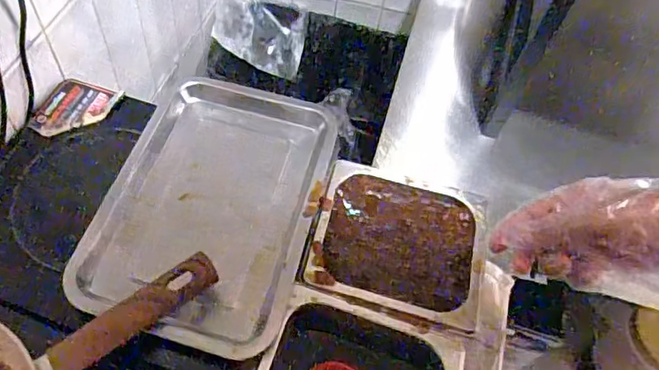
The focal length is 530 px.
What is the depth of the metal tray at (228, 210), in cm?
57.1
